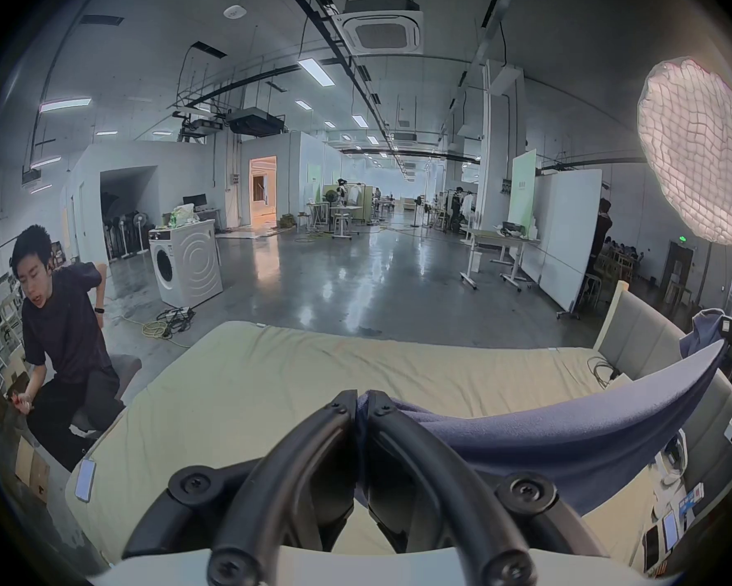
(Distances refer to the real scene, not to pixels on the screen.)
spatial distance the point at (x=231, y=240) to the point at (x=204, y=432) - 5.78 m
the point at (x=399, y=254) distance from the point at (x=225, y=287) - 2.99 m
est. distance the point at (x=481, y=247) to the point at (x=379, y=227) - 2.86 m
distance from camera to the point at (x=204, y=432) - 0.49 m
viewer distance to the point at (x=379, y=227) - 6.50 m
